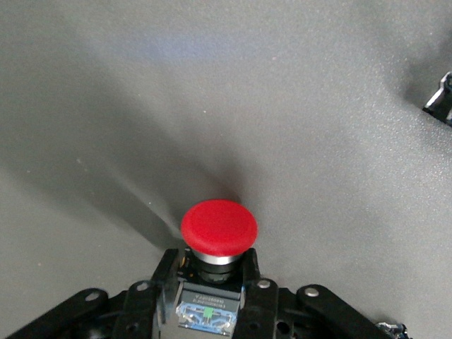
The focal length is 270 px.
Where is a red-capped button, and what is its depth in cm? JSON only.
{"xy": [219, 227], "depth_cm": 13.7}
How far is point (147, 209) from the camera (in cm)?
16.4
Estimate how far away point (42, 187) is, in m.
0.165
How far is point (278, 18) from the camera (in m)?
0.114
